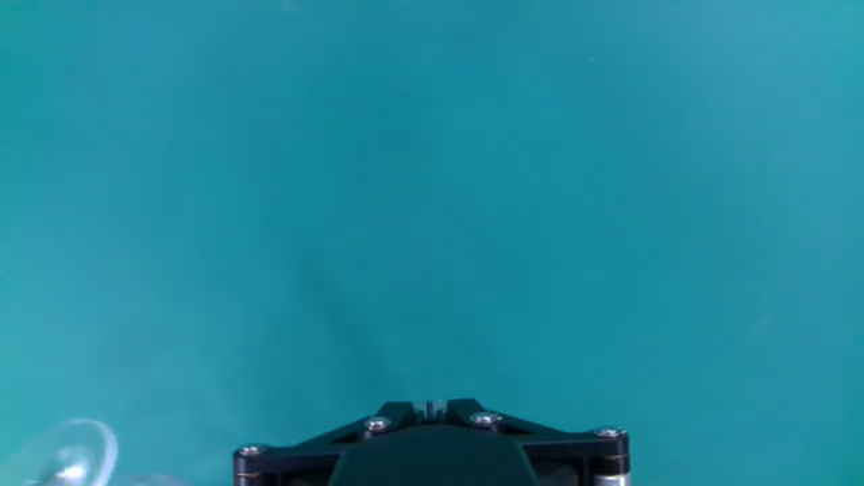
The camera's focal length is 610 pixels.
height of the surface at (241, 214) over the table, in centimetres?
It's 0.0 centimetres up.
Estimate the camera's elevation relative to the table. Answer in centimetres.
The camera is at 43.0 centimetres.
